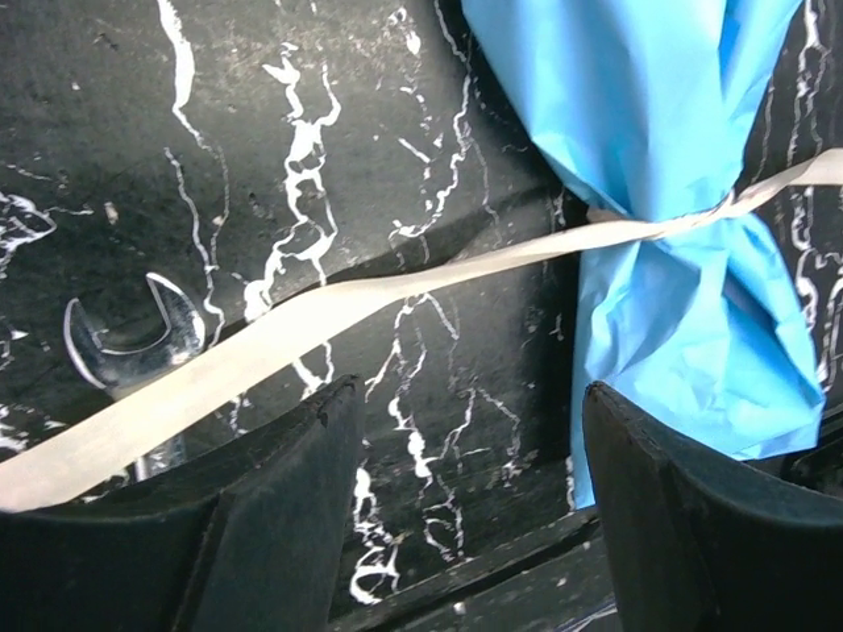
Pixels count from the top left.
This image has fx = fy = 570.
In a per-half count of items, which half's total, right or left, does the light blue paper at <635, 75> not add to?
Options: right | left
left
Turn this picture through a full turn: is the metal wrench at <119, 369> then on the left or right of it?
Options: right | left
left
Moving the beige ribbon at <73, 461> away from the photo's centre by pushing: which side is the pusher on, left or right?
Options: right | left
right
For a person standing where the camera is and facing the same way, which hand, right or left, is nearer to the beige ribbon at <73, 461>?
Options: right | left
left
